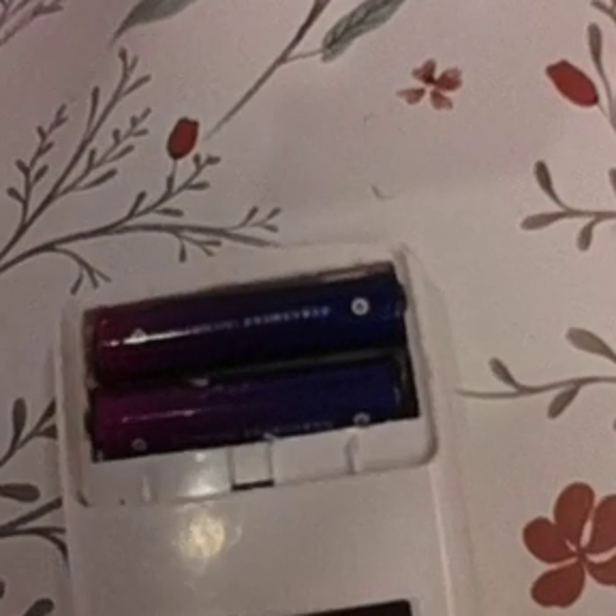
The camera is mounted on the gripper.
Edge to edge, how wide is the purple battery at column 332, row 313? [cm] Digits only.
1.1
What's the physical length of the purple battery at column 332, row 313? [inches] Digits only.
1.7
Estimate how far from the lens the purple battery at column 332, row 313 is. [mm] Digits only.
98
